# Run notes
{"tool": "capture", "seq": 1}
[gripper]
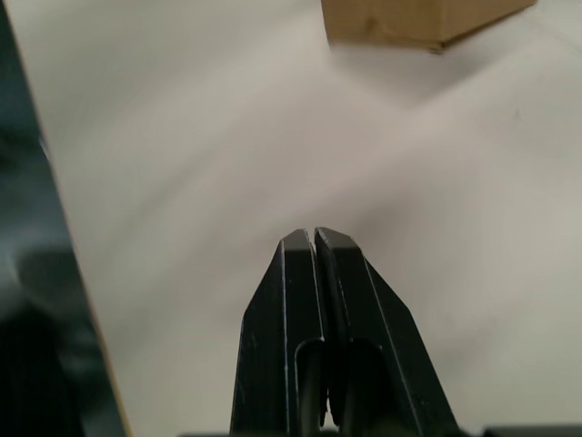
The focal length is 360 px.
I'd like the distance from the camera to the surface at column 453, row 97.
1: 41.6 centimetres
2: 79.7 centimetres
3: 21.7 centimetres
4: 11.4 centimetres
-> 3
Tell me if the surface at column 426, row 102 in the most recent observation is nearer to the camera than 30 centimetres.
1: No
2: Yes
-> 2
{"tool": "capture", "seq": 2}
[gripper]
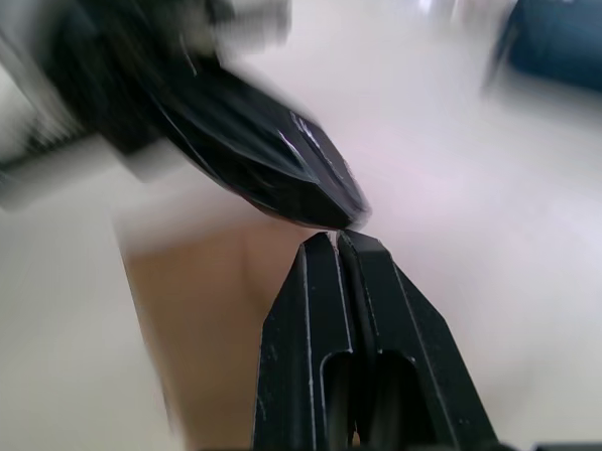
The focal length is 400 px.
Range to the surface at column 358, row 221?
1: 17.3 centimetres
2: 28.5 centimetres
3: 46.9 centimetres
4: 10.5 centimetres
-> 4
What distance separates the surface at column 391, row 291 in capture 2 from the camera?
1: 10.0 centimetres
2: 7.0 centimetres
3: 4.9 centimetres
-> 2
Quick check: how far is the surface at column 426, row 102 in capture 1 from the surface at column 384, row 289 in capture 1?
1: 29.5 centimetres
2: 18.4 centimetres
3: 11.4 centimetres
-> 2
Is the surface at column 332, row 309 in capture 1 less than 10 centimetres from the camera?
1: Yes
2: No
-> 1
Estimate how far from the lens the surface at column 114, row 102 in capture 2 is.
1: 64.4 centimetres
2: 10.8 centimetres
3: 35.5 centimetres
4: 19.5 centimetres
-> 2
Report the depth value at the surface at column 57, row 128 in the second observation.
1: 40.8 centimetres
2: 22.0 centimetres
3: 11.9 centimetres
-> 3
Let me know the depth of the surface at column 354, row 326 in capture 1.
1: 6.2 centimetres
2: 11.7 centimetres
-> 1
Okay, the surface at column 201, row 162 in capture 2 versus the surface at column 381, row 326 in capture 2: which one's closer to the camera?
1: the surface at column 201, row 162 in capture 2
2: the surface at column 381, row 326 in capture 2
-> 2
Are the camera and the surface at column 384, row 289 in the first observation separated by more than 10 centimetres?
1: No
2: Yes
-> 1
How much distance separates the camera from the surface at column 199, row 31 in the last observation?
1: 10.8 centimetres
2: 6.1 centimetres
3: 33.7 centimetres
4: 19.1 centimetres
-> 1
